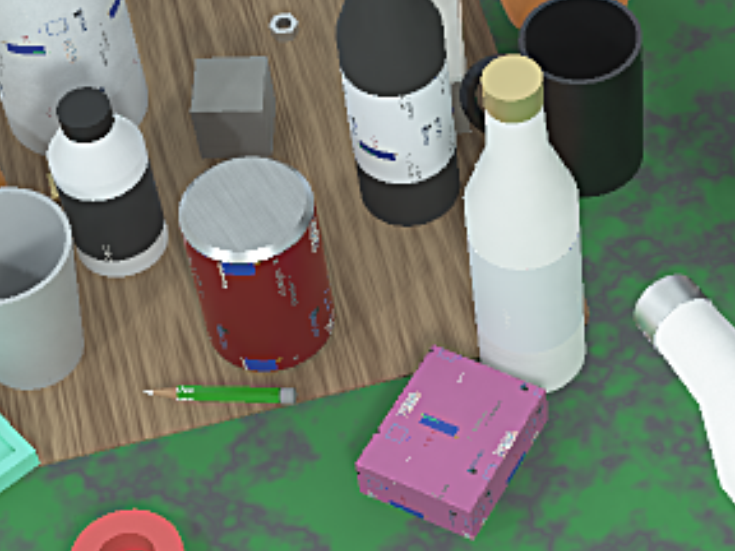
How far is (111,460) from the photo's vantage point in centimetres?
136.7

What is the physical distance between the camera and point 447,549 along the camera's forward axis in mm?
1309

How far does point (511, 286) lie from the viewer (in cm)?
128.5

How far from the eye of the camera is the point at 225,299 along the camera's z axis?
1336 millimetres

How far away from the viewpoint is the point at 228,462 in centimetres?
135.8

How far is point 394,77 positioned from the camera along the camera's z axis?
134.1 cm

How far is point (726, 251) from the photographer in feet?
4.64

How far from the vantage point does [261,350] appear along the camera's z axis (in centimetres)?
136.8

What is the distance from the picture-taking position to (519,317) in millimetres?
1306
